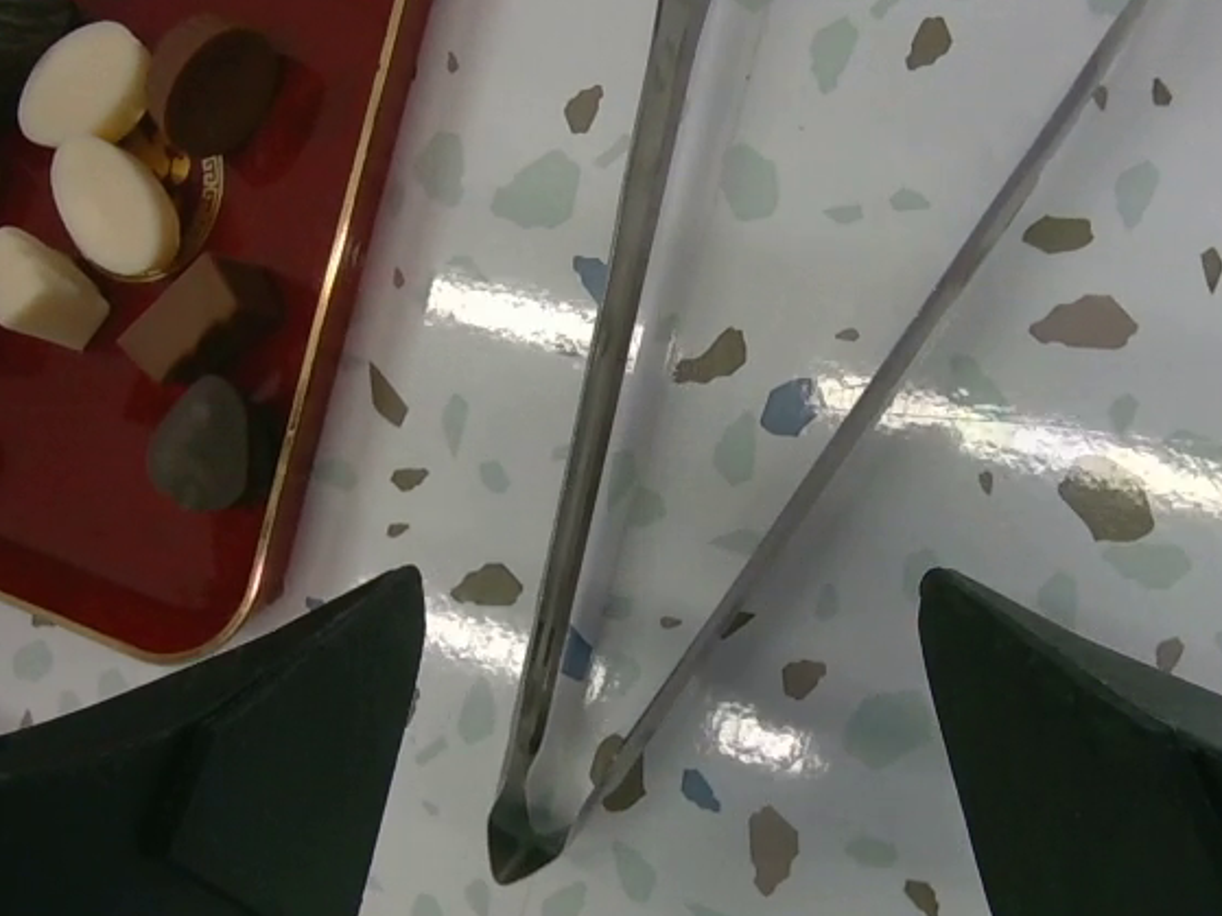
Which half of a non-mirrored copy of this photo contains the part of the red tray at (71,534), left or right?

left

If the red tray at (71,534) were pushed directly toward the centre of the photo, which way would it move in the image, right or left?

right

